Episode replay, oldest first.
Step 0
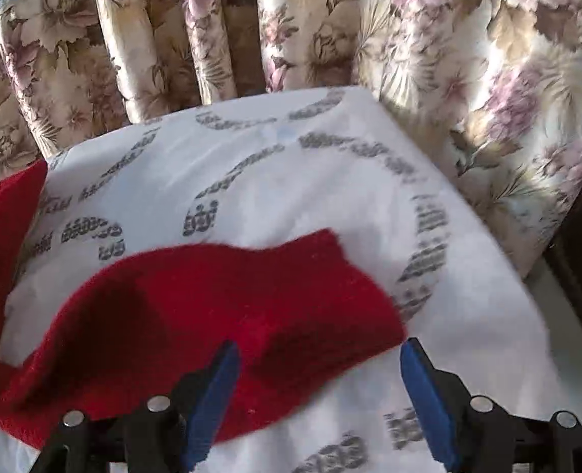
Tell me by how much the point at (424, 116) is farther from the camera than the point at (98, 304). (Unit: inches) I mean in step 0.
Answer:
approx. 7.3 in
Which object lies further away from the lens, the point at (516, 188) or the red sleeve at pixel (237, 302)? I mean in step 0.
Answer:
the point at (516, 188)
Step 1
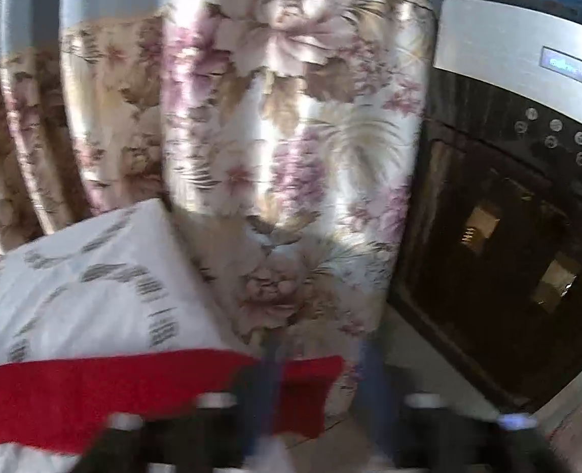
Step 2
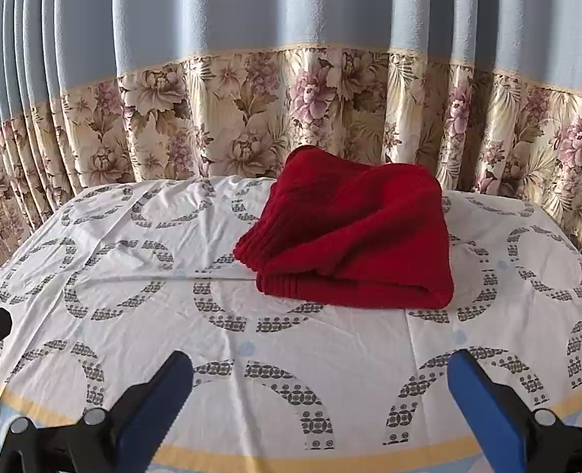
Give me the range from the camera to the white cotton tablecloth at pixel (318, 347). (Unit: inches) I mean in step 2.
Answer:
approx. 10.7 in
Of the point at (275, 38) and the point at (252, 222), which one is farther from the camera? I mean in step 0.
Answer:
the point at (275, 38)
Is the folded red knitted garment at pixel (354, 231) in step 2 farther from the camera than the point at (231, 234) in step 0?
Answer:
yes
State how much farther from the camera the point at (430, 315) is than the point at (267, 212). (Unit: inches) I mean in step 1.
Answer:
approx. 2.7 in
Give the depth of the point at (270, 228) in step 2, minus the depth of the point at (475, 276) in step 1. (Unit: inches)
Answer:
-4.4 in
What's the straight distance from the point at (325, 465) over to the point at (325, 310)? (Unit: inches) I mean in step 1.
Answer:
approx. 18.6 in
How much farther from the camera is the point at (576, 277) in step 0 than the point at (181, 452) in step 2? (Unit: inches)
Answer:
6.7 in
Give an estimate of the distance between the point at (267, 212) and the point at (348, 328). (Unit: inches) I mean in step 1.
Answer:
approx. 10.2 in
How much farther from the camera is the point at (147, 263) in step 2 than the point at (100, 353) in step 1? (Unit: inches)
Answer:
7.9 in
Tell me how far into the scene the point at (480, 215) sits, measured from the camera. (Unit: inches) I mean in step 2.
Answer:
approx. 17.8 in
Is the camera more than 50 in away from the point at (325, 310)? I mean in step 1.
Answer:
no
